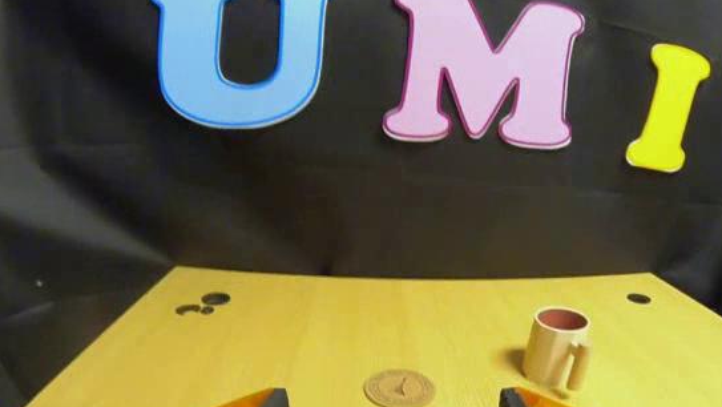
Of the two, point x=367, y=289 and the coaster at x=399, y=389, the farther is point x=367, y=289.
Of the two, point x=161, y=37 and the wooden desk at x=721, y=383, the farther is point x=161, y=37.
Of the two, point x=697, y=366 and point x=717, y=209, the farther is point x=717, y=209.
